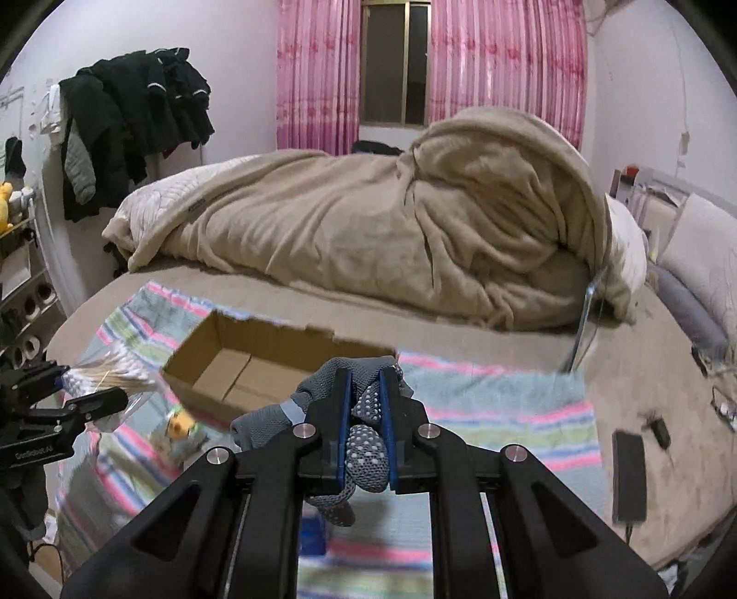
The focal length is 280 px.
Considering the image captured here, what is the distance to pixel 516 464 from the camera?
0.056m

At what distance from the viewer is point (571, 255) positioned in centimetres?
45.8

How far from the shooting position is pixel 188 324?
42.8cm

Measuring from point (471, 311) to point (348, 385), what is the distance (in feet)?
1.424

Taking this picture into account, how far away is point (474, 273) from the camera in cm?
48.3

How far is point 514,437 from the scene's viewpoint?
27.4 cm

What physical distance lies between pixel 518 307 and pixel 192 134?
1891 millimetres

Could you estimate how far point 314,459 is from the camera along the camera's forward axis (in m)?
0.066

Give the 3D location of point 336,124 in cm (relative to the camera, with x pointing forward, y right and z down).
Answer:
(239.6, -27.5, -174.5)

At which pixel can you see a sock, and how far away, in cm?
(363, 437), 8.4 cm

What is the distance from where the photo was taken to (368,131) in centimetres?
250.1

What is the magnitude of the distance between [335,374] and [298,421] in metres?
0.029

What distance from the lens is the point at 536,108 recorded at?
5.821 ft

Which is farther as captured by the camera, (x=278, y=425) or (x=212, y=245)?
(x=212, y=245)

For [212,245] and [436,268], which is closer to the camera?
[436,268]

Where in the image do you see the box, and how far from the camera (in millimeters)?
(240, 368), 350 millimeters

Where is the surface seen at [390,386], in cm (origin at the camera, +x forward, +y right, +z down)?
(10.0, 1.0, 3.1)

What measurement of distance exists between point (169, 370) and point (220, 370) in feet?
0.271
